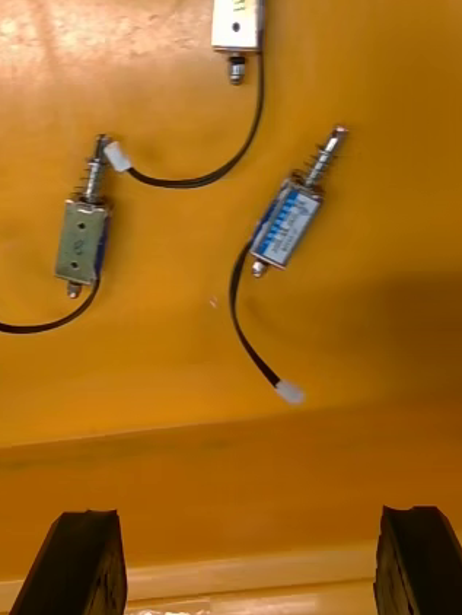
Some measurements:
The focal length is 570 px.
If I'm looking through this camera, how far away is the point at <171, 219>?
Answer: 210 mm
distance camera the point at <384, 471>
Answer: 208 mm
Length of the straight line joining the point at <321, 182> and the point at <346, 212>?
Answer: 15 mm
